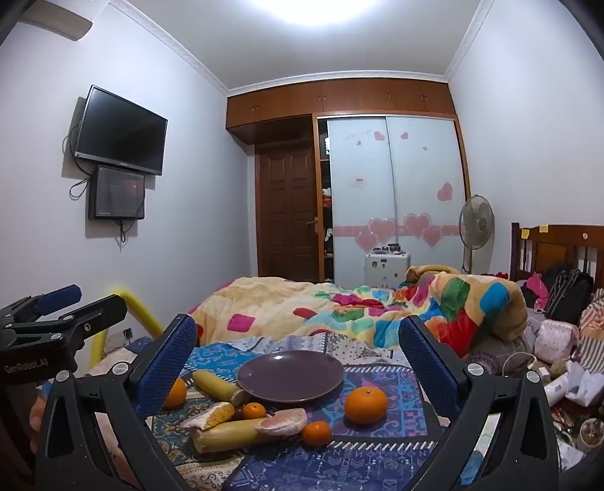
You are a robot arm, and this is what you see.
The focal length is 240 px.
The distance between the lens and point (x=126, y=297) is 113.7 cm.
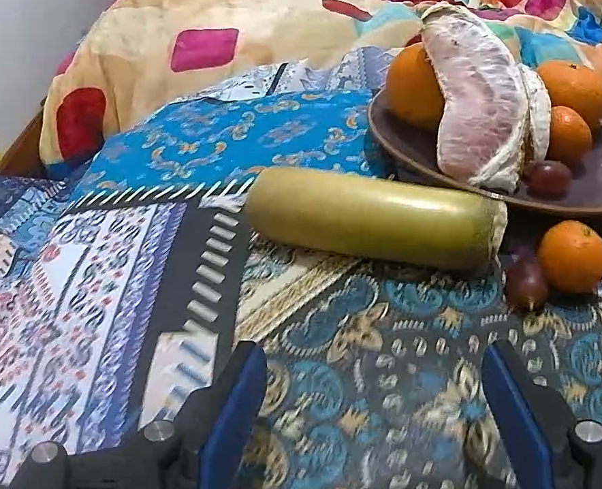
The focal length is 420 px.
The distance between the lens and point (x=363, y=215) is 17.4 cm.
